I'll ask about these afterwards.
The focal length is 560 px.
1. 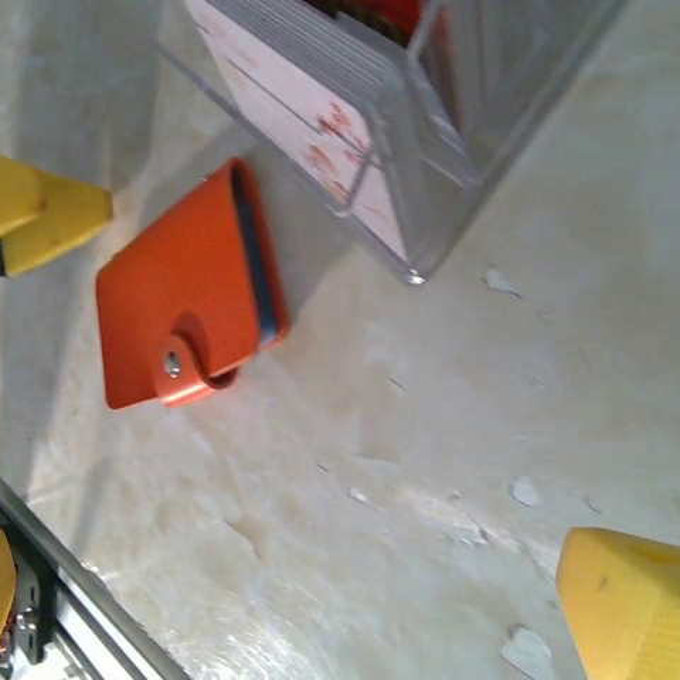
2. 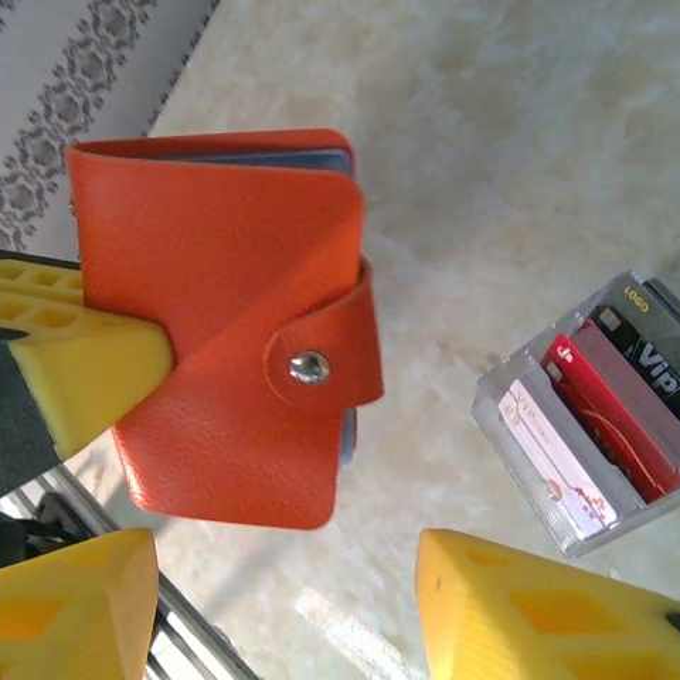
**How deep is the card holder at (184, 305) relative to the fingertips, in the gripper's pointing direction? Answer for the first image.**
about 0.134 meters

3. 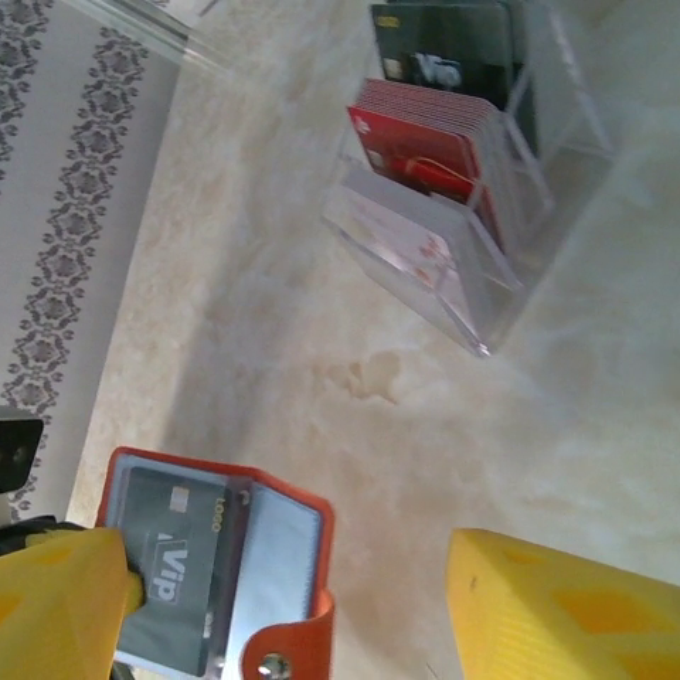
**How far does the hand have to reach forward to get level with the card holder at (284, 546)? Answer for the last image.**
about 0.092 meters

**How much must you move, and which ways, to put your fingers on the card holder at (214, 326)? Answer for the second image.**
0.018 meters left, 0.013 meters up, 0.065 meters forward

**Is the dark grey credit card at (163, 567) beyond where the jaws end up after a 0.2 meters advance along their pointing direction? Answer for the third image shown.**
no

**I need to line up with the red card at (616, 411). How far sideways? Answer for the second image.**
0.166 meters right

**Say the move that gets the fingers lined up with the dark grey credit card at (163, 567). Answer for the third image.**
0.056 meters left, 0.132 meters down

